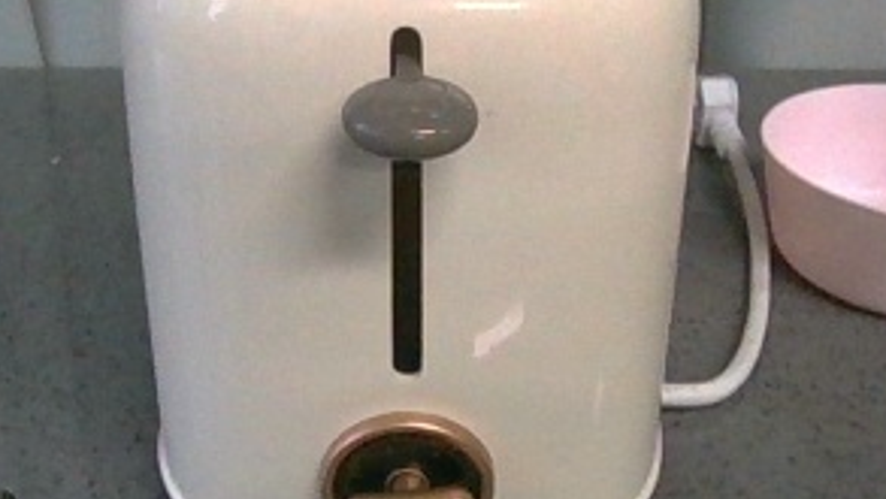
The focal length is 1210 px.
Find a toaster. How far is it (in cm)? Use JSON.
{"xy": [406, 101], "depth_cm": 21.0}
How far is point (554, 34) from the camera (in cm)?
22.9
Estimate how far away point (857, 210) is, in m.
0.391
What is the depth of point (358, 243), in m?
0.242
